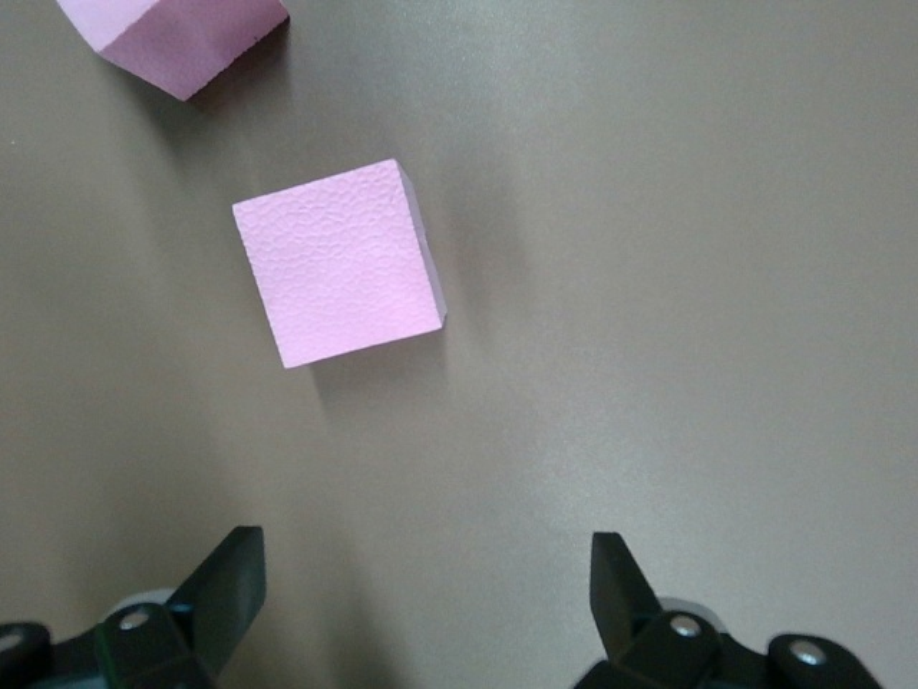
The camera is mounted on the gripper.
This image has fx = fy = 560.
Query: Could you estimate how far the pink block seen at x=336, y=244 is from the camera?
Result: 19.1 cm
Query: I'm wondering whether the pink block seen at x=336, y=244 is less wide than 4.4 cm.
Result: nope
